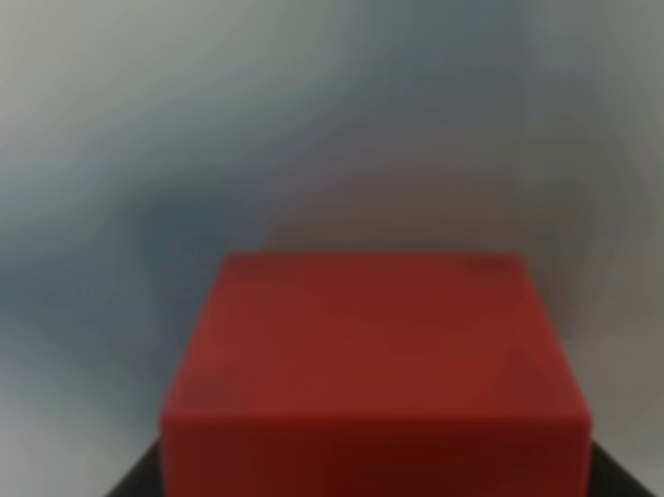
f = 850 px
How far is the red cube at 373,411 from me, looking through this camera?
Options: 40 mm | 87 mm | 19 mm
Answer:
87 mm
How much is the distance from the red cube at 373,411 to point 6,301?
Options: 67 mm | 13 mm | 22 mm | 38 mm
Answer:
67 mm
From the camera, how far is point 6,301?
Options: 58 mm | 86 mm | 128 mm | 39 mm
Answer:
128 mm
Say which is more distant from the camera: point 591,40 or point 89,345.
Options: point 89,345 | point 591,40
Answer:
point 89,345
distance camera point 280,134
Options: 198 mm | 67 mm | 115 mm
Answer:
115 mm
